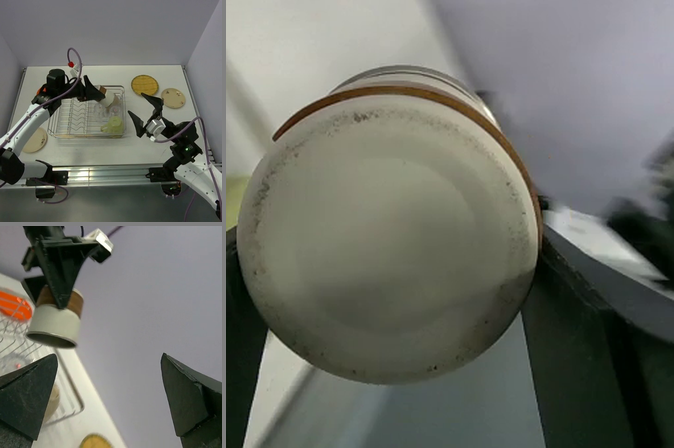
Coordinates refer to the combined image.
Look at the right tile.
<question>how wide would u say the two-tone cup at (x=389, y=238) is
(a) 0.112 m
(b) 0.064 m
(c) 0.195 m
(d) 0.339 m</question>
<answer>b</answer>
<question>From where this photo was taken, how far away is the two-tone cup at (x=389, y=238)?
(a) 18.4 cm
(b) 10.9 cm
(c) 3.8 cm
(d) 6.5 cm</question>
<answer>b</answer>
